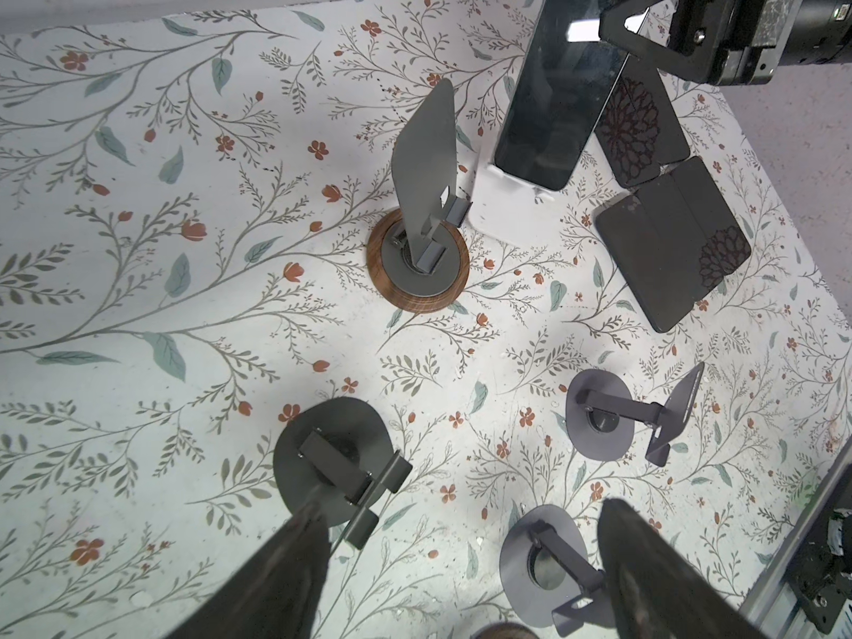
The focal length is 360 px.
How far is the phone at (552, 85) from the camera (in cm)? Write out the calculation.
Real size: about 7.1 cm
Edges: (520, 74), (605, 103)
Size in the image = sqrt((605 - 520)^2 + (103 - 74)^2) = 90 px
Distance = focal length * real size / size in the image = 360 * 7.1 / 90 = 28.4 cm
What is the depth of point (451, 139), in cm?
23.0
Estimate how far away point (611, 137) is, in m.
0.44
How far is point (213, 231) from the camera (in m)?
0.28
